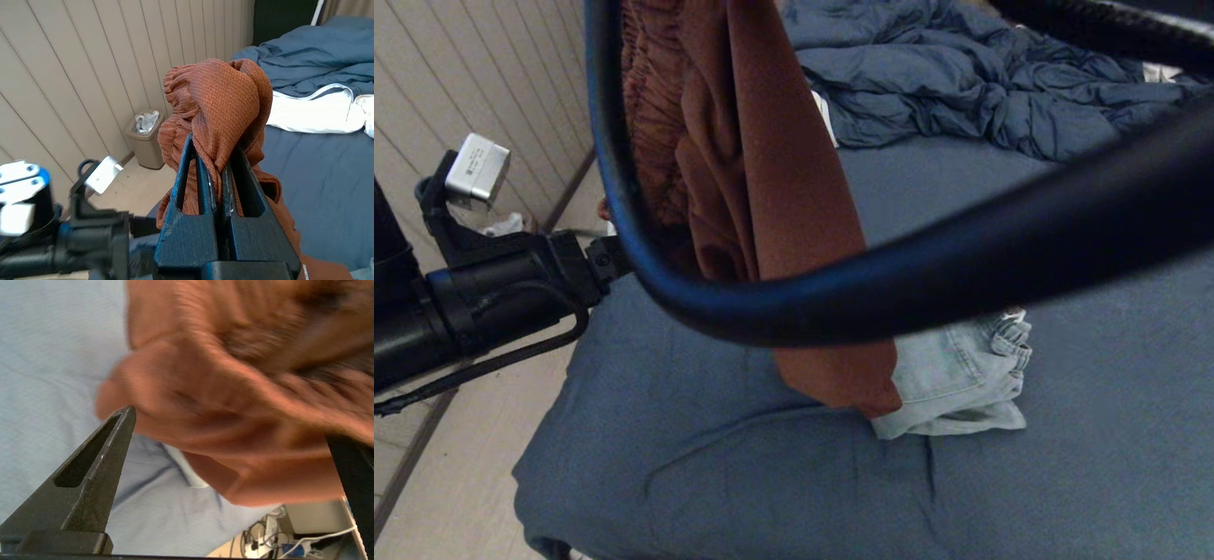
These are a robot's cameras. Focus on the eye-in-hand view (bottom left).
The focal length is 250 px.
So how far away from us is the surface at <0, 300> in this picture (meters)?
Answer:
0.446 meters, roughly.
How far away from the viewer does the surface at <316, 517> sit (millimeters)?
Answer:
Roughly 1012 millimeters.
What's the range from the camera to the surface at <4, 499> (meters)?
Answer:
About 0.338 meters from the camera.
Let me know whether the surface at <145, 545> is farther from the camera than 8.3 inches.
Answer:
yes
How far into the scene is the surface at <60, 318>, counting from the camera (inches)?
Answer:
Looks like 19.9 inches.
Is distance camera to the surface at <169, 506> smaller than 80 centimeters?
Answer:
yes
